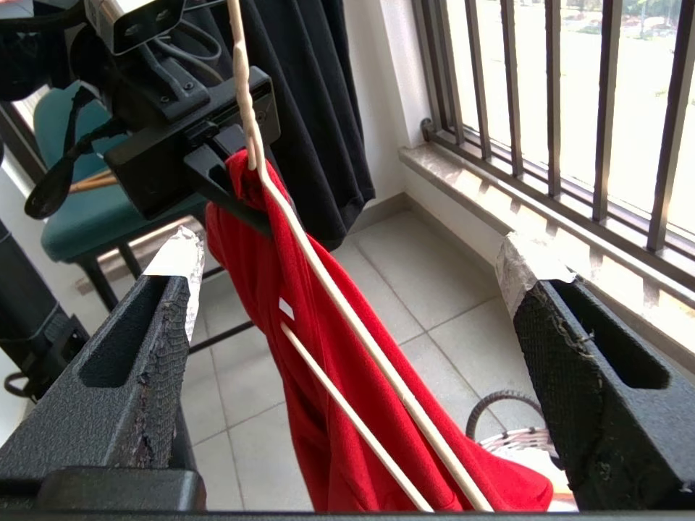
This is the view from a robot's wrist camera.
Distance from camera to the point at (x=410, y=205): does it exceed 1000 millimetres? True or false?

True.

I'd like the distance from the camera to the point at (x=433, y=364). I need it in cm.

About 125 centimetres.

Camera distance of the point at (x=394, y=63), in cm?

About 141 centimetres.

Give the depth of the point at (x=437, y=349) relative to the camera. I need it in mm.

About 1284 millimetres.

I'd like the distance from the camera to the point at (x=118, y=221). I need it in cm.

About 105 centimetres.

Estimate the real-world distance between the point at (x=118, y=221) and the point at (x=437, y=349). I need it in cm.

About 87 centimetres.

